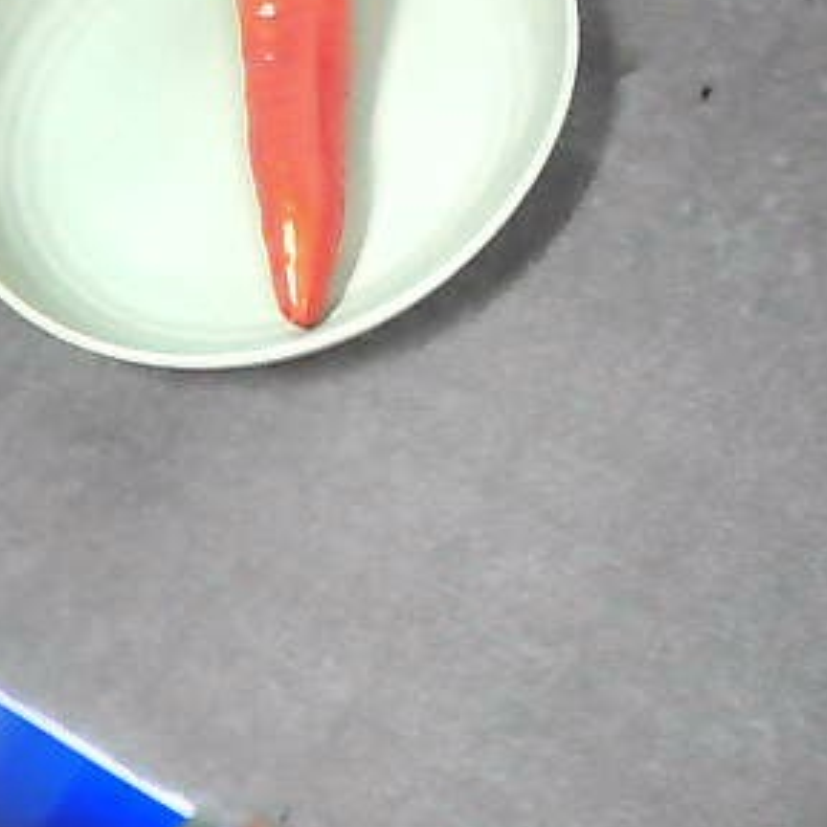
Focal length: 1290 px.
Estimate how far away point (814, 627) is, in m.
0.323
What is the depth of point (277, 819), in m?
0.340
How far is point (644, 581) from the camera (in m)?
0.337
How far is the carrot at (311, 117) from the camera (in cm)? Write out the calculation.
True span ≈ 2.9 cm
Edges: (248, 117), (346, 117)
Span in pixels = 346 − 248 = 98 px
Depth = focal length × true span ÷ span in pixels = 1290 × 2.9 ÷ 98 = 38.2 cm
